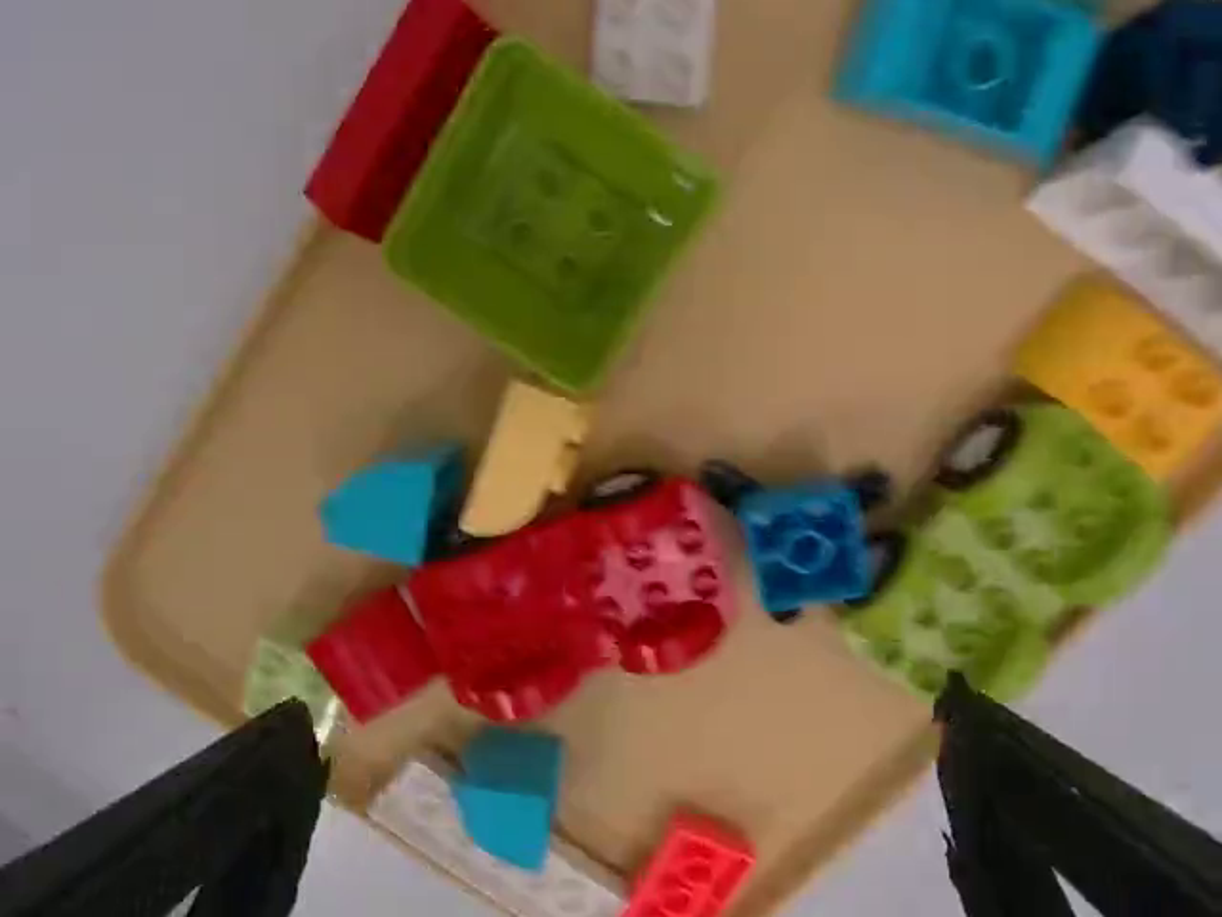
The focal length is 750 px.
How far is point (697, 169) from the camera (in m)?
0.180
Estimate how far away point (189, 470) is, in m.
0.253
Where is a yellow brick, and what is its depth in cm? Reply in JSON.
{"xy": [1125, 375], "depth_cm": 20.9}
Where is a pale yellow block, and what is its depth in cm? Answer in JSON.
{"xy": [516, 461], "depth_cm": 21.6}
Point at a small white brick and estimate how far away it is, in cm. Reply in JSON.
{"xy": [655, 46], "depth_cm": 20.7}
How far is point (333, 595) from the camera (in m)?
0.264
